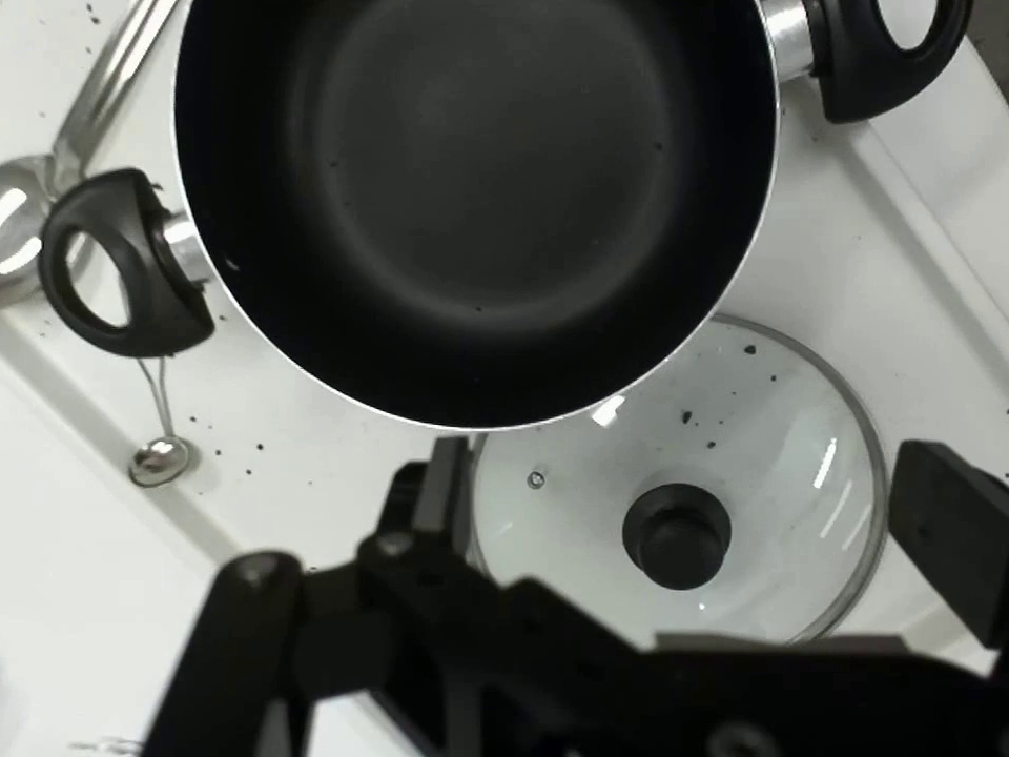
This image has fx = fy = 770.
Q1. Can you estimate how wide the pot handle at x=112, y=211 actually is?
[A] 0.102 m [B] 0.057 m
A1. B

